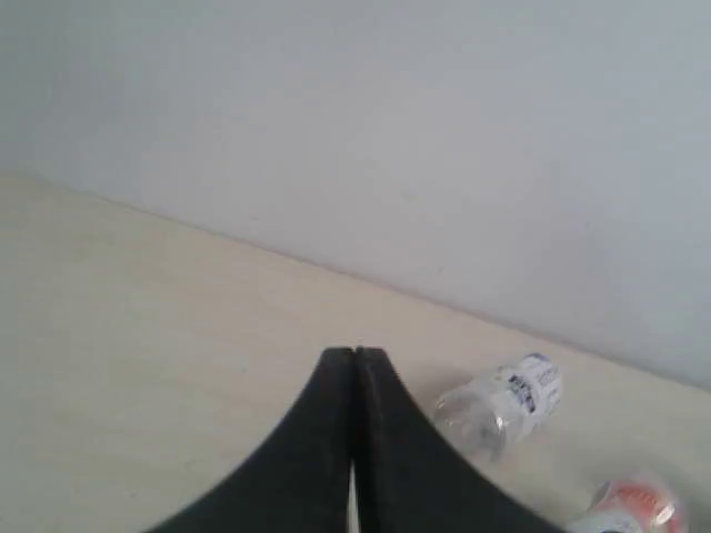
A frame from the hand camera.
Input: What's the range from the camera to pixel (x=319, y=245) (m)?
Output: Around 0.726 m
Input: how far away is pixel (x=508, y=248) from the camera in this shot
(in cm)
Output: Around 72.6 cm
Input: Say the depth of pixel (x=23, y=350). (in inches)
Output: Around 15.9 in
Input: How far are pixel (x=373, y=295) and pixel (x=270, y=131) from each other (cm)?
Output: Around 23.5 cm
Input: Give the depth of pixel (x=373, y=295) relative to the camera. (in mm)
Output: Around 661 mm
